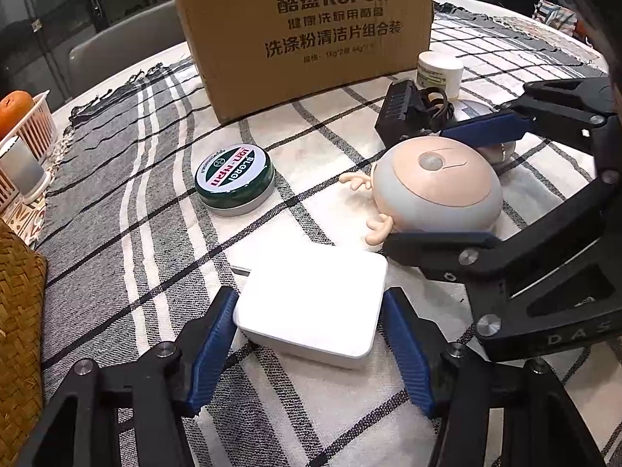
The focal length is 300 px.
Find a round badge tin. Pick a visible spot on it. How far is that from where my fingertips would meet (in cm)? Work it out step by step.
Where the fingertips would meet: at (309, 294), depth ≈ 13.1 cm
Round badge tin: at (234, 180), depth ≈ 16.2 cm
Ahead = object depth − fingertip depth = 16.2 − 13.1 = 3.1 cm
Right of the fingertips ≈ -4.2 cm
Down from the fingertips ≈ -5.6 cm
Total distance = √(ahead² + right² + down²) = √(3.1² + (-4.2)² + (-5.6)²) = 7.7 cm
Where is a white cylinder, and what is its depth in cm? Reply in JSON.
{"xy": [438, 71], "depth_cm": 19.7}
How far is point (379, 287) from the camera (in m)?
0.106
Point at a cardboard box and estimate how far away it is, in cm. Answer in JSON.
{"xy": [288, 17], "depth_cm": 18.9}
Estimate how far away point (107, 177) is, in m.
0.219
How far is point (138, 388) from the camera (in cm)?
5.8
